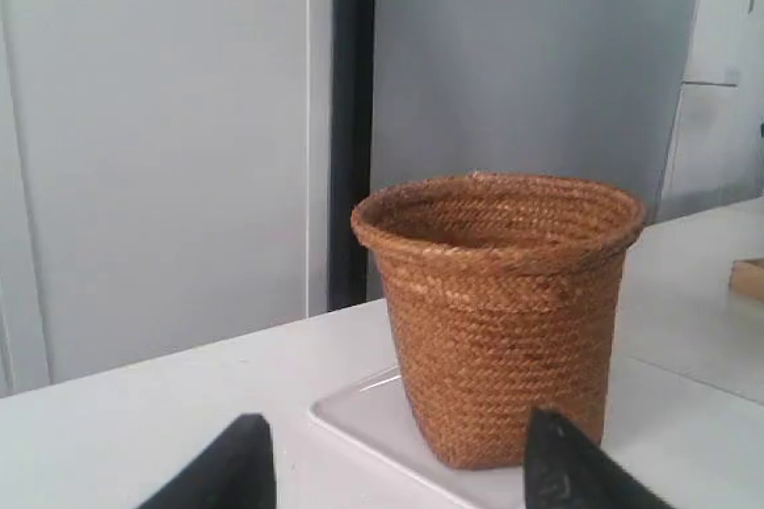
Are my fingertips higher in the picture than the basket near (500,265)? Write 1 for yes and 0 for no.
0

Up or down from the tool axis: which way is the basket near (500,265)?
down

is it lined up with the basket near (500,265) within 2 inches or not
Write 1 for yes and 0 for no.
0

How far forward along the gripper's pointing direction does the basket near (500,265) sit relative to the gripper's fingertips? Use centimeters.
35.0

